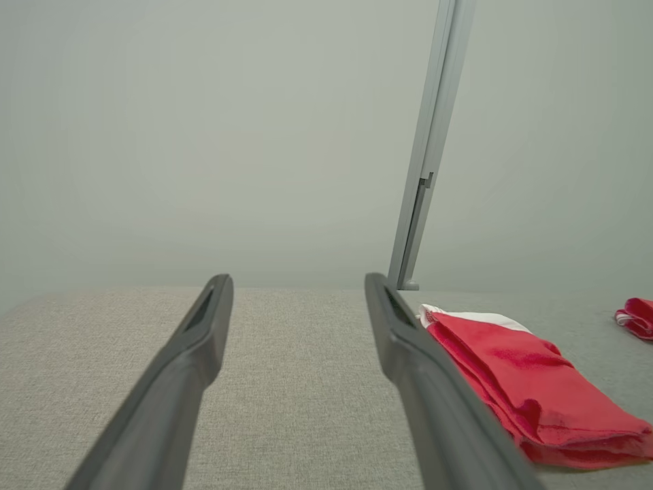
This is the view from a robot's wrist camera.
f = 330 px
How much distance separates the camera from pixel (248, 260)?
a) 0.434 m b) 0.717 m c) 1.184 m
b
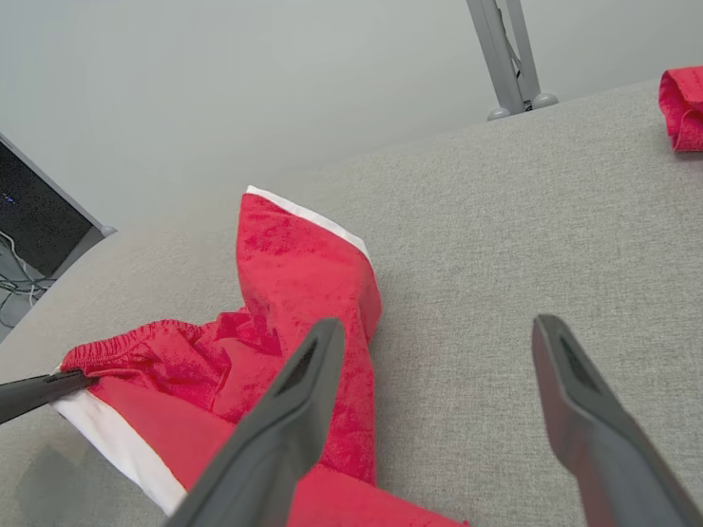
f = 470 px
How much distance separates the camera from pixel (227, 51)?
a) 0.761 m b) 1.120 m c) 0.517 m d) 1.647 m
a
